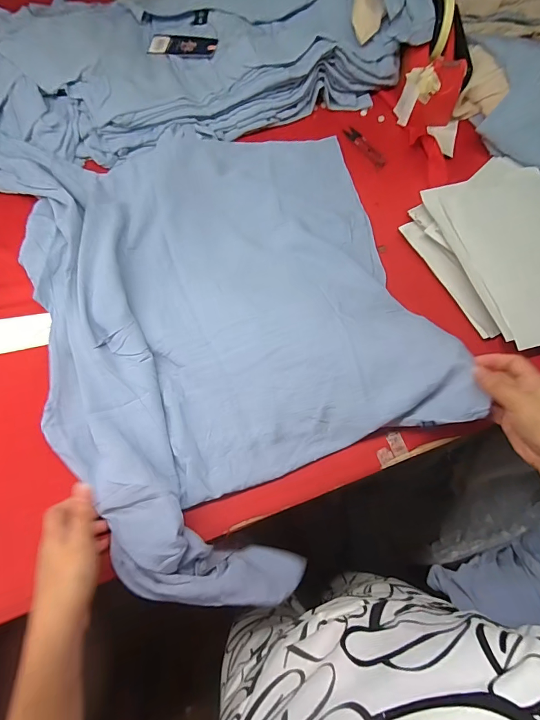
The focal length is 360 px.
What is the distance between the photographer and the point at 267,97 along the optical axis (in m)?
0.601

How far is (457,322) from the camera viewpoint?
49.6 centimetres

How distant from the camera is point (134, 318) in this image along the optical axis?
1.605 ft

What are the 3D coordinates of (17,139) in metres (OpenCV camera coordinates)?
(-0.408, -0.356, 0.584)

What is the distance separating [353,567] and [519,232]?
961 mm

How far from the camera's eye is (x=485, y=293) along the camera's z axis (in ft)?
1.597

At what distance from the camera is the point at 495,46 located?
576 millimetres

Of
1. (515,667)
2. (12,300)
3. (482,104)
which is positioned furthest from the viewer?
(482,104)

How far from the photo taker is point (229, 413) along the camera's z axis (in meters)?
0.448

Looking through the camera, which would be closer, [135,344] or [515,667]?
[515,667]

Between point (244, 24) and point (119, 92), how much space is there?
0.239 metres

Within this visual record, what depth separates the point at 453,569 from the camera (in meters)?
0.623

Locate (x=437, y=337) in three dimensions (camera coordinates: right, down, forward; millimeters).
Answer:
(209, -28, 451)

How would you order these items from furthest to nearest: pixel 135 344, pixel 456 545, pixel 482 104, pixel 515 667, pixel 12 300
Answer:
pixel 456 545 > pixel 482 104 > pixel 12 300 > pixel 135 344 > pixel 515 667

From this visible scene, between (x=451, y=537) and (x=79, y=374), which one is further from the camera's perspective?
(x=451, y=537)

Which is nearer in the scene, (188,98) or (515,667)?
(515,667)

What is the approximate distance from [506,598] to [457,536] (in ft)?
0.581

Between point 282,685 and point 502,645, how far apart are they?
0.499 feet

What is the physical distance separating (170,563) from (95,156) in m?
0.612

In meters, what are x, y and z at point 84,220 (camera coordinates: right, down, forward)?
(-0.271, -0.204, 0.529)

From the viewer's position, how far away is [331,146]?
0.617 m

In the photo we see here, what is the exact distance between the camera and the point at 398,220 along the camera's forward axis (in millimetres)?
556

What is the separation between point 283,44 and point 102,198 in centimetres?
38.4
